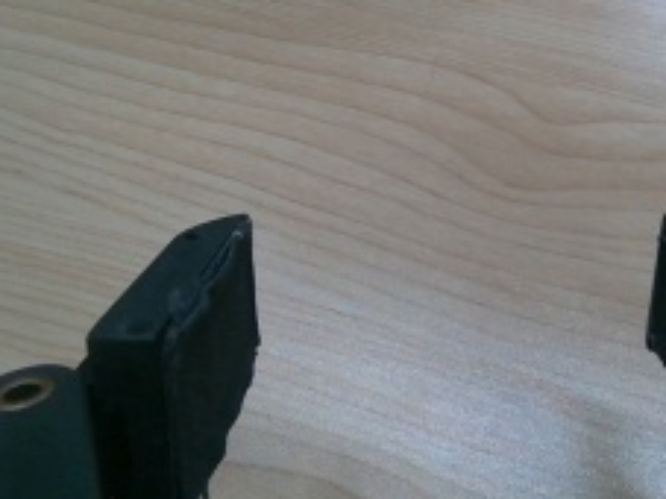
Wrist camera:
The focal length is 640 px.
Estimate the real-world distance between point (189, 83) and point (86, 403). Measure in metres. Answer in JSON.
=> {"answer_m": 0.156}
Estimate the real-world distance between point (423, 482) and point (156, 171). Measure in metres. Answer in JSON.
=> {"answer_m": 0.115}
Estimate the real-world distance between point (377, 98) and point (353, 292). Measure in metres. Answer in JSON.
=> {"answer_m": 0.065}
